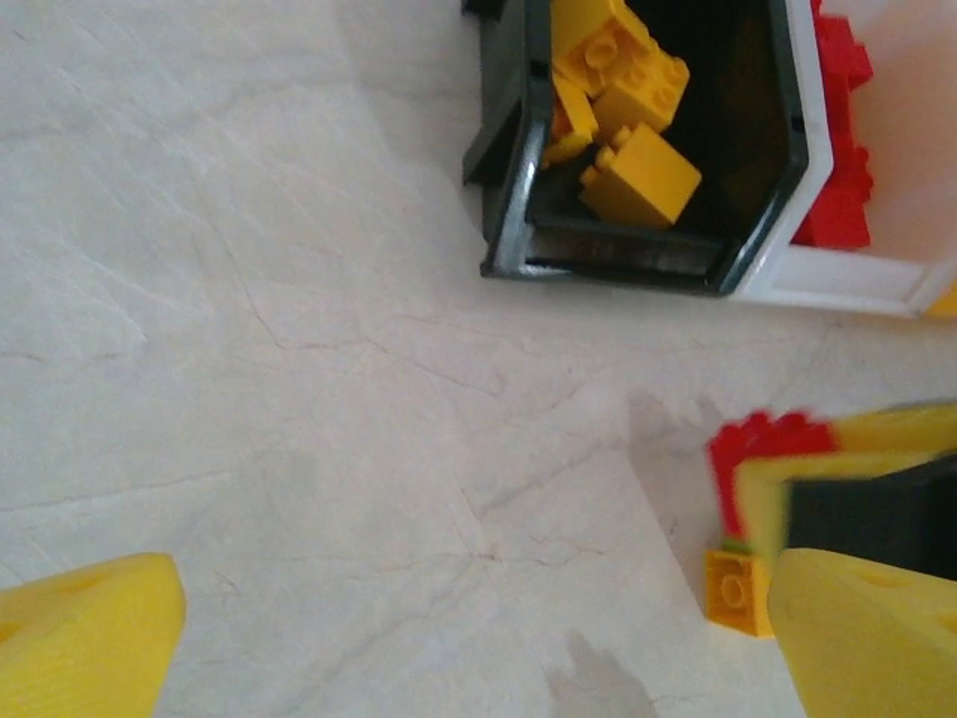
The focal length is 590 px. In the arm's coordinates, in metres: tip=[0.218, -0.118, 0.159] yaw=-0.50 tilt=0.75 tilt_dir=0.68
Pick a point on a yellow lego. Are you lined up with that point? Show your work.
Yellow lego: at (731, 588)
Spot straight below the gripper: (346, 533)
Offset right in the picture ≈ 0.165 m
Offset up in the picture ≈ -0.026 m
Picture right, in the arm's axes = (cos(yaw), sin(yaw)) = (cos(-0.50), sin(-0.50)) = (0.878, -0.479)
Picture up, in the arm's axes = (-sin(yaw), cos(yaw)) = (0.479, 0.878)
Move = offset right · picture right + offset up · picture up = 0.165 · (0.878, -0.479) + (-0.026) · (0.479, 0.878) = (0.132, -0.102) m
Goal = tip + move = (0.218, -0.118) + (0.132, -0.102) = (0.350, -0.220) m
Length of the move = √(0.132² + (-0.102)²) = 0.167 m
Lined up (within 0.02 m)? 0.167 ≥ 0.02, so no
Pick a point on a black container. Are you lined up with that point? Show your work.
Black container: at (507, 210)
Spot straight below the gripper: (346, 533)
Offset right in the picture ≈ 0.047 m
Offset up in the picture ≈ 0.118 m
Picture right, in the arm's axes = (cos(yaw), sin(yaw)) = (cos(-0.50), sin(-0.50)) = (0.878, -0.479)
Picture up, in the arm's axes = (-sin(yaw), cos(yaw)) = (0.479, 0.878)
Move = offset right · picture right + offset up · picture up = 0.047 · (0.878, -0.479) + 0.118 · (0.479, 0.878) = (0.098, 0.081) m
Goal = tip + move = (0.218, -0.118) + (0.098, 0.081) = (0.316, -0.037) m
Length of the move = √(0.098² + 0.081²) = 0.127 m
Lined up (within 0.02 m)? 0.127 ≥ 0.02, so no
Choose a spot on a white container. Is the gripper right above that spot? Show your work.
White container: at (838, 277)
Spot straight below the gripper: (346, 533)
Offset right in the picture ≈ 0.219 m
Offset up in the picture ≈ 0.114 m
Picture right, in the arm's axes = (cos(yaw), sin(yaw)) = (cos(-0.50), sin(-0.50)) = (0.878, -0.479)
Picture up, in the arm's axes = (-sin(yaw), cos(yaw)) = (0.479, 0.878)
Move = offset right · picture right + offset up · picture up = 0.219 · (0.878, -0.479) + 0.114 · (0.479, 0.878) = (0.247, -0.005) m
Goal = tip + move = (0.218, -0.118) + (0.247, -0.005) = (0.465, -0.123) m
Length of the move = √(0.247² + (-0.005)²) = 0.247 m
Lined up (within 0.02 m)? 0.247 ≥ 0.02, so no
